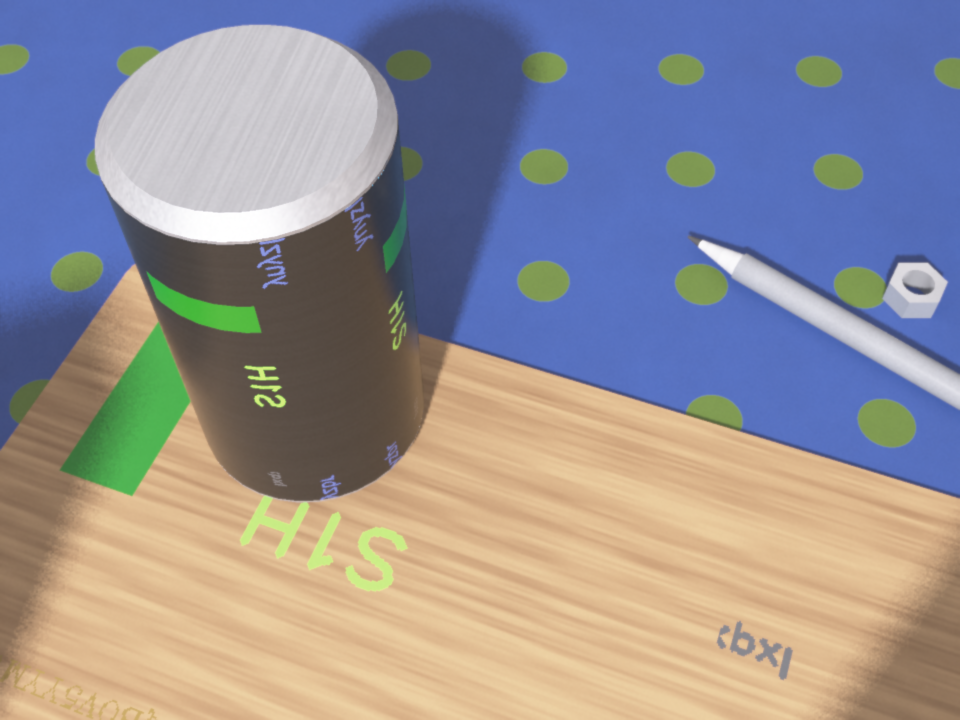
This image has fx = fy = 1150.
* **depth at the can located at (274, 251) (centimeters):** 23.9
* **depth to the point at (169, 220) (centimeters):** 23.6
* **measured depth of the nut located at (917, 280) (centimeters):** 37.5
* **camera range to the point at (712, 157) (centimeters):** 41.2
